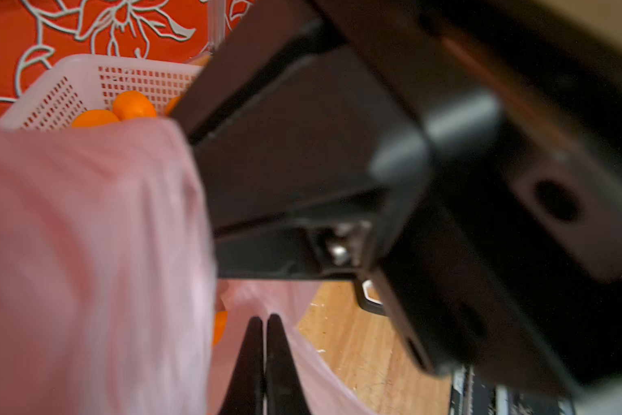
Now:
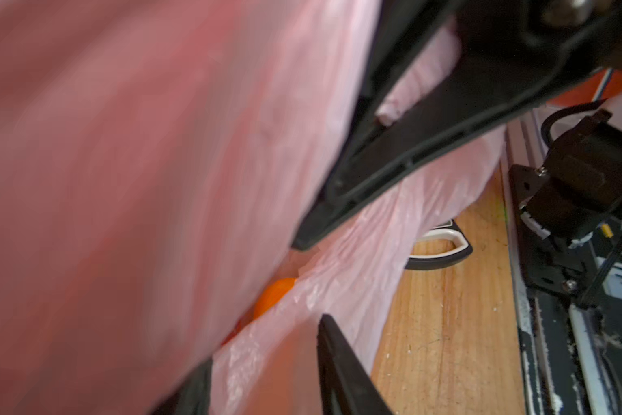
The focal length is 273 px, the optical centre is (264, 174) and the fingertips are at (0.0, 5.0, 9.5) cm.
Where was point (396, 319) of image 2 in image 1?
[349, 356]
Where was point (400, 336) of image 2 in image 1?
[349, 374]
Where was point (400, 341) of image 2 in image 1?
[348, 378]
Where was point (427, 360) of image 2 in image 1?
[368, 400]
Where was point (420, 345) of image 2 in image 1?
[365, 385]
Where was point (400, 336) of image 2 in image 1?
[349, 373]
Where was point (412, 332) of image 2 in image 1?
[360, 371]
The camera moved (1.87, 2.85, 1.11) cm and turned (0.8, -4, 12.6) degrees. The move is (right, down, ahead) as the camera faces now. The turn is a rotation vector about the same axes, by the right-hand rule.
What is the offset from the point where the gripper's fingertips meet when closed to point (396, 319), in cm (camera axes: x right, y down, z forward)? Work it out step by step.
In image 1: (349, 356)
Lens distortion: small, but non-square pixels can throw off triangulation
Depth ~ 29.7 cm
Right of the camera ~ 14.3 cm
Down from the camera ~ 14.8 cm
Offset = (right, down, depth) - fingertips = (14.3, 14.8, 29.7) - (0.0, 5.0, 9.5) = (14.3, 9.8, 20.2) cm
Would the fingertips close on that exact spot? no
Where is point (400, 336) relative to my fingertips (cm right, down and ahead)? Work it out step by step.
In image 1: (349, 374)
Lens distortion: small, but non-square pixels can throw off triangulation
Depth ~ 28.5 cm
Right of the camera ~ 14.2 cm
Down from the camera ~ 15.9 cm
Offset = (right, down, depth) - fingertips = (14.2, 15.9, 28.5) - (0.0, 5.0, 9.5) = (14.2, 10.9, 19.0) cm
Would the fingertips close on that exact spot? no
